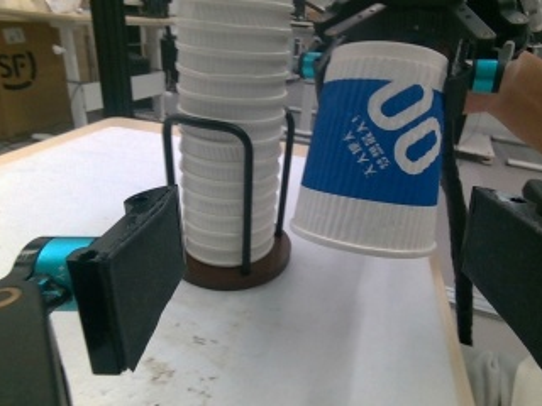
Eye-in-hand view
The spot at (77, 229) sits 0.350 m from the camera.
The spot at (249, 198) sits 0.258 m from the camera.
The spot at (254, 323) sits 0.257 m from the camera.
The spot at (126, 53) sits 1.339 m from the camera.
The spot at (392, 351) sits 0.242 m from the camera.
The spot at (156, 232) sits 0.079 m from the camera.
